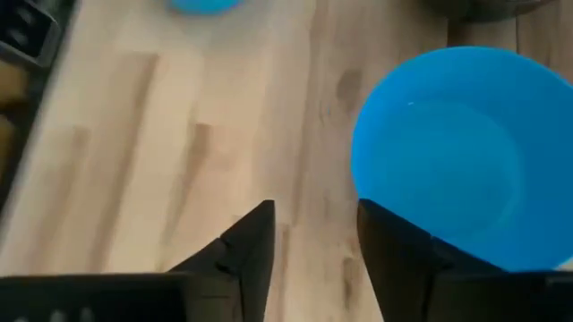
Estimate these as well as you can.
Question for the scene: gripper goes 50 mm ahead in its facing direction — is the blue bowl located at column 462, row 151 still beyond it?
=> Yes
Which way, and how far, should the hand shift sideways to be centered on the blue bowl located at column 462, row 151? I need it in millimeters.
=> Right by 97 mm
